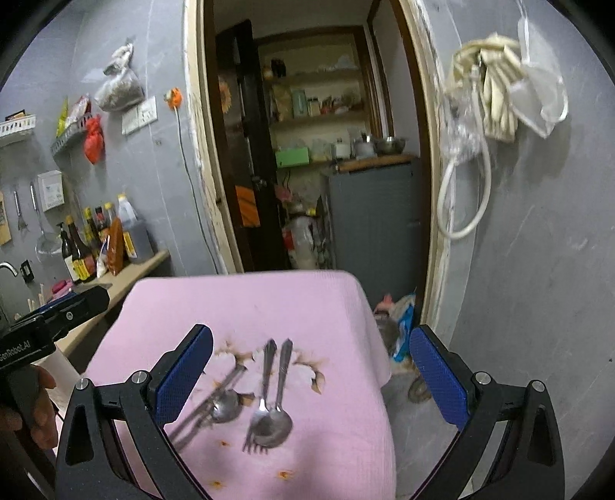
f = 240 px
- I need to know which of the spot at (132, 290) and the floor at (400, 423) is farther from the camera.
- Looks like the floor at (400, 423).
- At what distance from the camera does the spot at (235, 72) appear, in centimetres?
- 113.0 centimetres, roughly.
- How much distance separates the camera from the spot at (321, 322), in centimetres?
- Approximately 33.8 centimetres.
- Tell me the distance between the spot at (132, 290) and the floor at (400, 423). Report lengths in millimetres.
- I get 1023 millimetres.
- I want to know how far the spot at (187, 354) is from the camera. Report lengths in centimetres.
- I'd estimate 8.1 centimetres.
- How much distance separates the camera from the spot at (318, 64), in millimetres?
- Somewhere near 1466 millimetres.
